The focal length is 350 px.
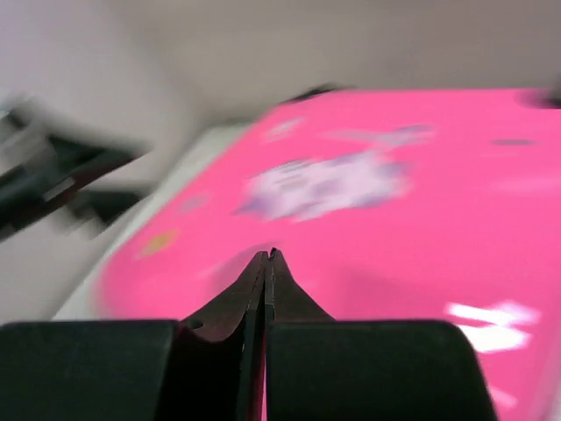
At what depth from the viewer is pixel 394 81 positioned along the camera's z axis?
652 millimetres

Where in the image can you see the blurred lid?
(421,220)

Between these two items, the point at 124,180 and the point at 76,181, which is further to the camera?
the point at 124,180

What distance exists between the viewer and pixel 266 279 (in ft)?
0.358

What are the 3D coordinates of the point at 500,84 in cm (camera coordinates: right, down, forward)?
(35.5, -20.8, 55.6)

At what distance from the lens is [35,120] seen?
34.1 cm

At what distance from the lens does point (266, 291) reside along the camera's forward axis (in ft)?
0.323

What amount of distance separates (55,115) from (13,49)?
11.7cm

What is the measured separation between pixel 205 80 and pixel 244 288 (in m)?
0.895

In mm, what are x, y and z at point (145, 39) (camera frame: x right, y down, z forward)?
(-298, -379, 752)

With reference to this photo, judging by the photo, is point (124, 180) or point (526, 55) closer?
point (526, 55)

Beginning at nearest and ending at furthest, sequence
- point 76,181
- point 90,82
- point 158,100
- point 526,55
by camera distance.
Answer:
1. point 76,181
2. point 526,55
3. point 90,82
4. point 158,100

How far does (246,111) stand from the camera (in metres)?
0.940

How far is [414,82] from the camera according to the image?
634 mm

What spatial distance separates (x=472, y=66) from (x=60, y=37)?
72.5cm

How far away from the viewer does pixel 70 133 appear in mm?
335

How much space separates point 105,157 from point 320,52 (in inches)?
19.92

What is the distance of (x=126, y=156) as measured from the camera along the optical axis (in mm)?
342
